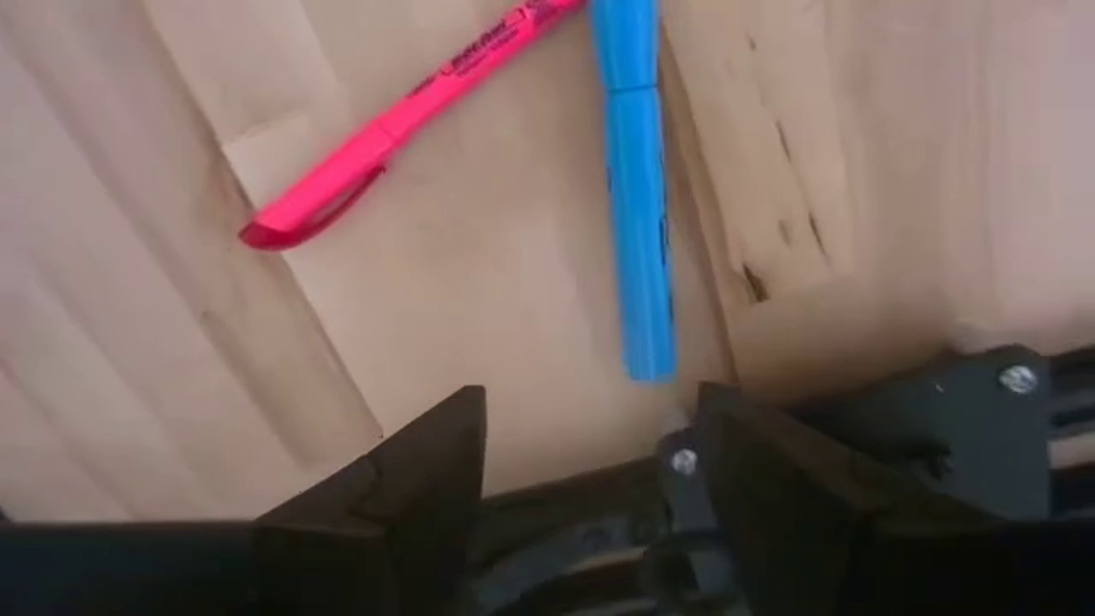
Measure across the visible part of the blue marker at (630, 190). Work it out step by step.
Actual size ~ 1.5 cm
Edges: (612, 191), (665, 189)
Apparent size = sqrt((665 - 612)**2 + (191 - 189)**2) = 53 px
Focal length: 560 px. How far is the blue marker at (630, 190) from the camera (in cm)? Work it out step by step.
Depth = focal length * actual size / apparent size = 560 * 1.5 / 53 = 15.8 cm
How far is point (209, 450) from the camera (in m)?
0.235
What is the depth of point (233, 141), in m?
0.178
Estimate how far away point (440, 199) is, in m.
0.182
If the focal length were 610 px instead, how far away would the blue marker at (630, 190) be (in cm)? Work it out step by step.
Depth = focal length * actual size / apparent size = 610 * 1.5 / 53 = 17.3 cm
